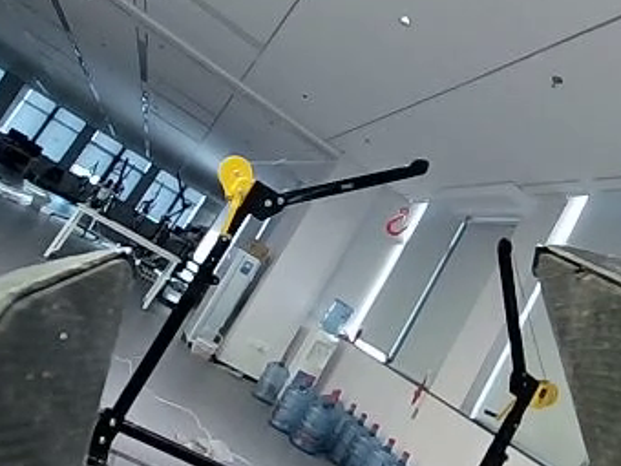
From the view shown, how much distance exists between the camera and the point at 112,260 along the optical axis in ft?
0.310

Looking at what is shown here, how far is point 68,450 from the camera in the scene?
81mm

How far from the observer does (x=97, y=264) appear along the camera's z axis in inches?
3.51

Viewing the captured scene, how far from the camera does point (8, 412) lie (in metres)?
0.066
